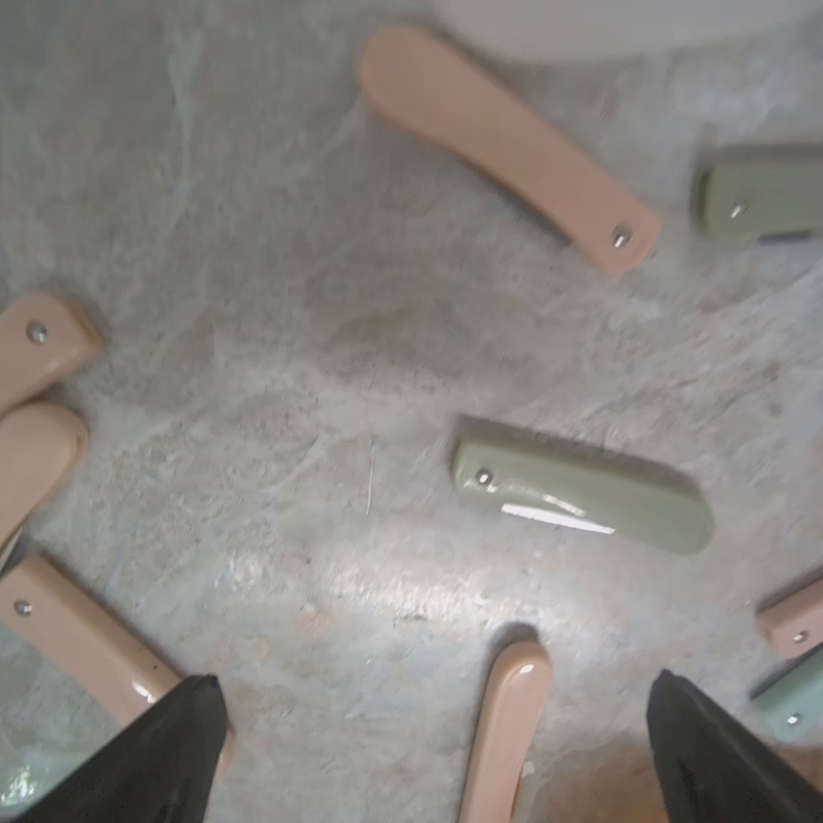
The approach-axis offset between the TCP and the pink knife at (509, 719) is 0.05 m.
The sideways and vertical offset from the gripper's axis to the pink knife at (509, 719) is 0.03 m to the right and 0.08 m down.
